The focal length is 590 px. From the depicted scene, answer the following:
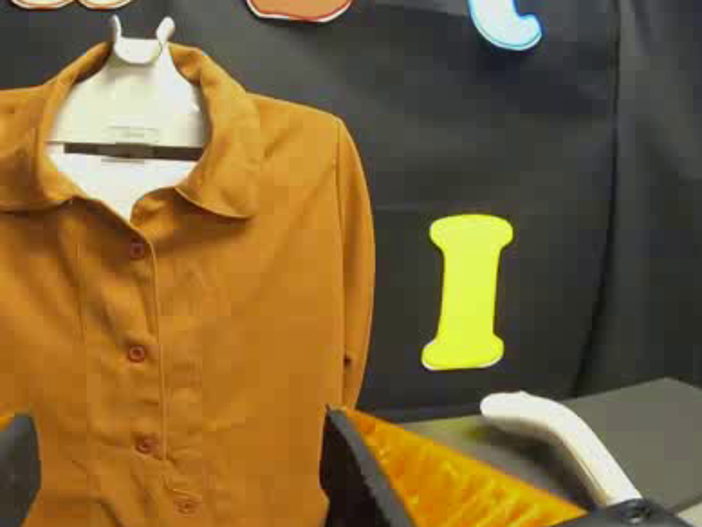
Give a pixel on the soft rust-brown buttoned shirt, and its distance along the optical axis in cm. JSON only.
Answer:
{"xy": [129, 356], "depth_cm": 44.8}

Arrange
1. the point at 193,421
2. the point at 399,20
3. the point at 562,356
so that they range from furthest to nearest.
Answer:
the point at 562,356
the point at 399,20
the point at 193,421

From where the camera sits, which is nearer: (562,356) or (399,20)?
(399,20)

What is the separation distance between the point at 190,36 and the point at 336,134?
18.77 inches

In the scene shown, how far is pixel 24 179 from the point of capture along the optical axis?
40.2 centimetres

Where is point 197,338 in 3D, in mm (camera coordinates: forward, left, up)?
(467, 121, -72)

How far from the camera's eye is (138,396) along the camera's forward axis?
0.452 meters

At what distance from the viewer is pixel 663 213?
1.098 m

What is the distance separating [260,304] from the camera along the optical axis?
1.584 ft

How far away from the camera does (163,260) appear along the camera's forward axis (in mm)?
455

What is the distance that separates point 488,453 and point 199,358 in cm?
33.6

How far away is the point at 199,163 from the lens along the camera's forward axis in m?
0.447

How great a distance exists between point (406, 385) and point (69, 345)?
72.9 cm

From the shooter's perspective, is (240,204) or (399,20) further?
(399,20)

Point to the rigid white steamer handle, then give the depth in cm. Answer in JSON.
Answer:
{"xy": [563, 437], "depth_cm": 54.1}

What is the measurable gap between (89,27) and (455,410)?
1006 mm

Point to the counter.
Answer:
(699,430)

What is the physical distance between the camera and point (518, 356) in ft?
3.736

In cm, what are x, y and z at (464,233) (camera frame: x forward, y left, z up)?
(106.1, -20.8, 5.6)

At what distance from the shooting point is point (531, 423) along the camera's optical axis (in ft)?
1.934
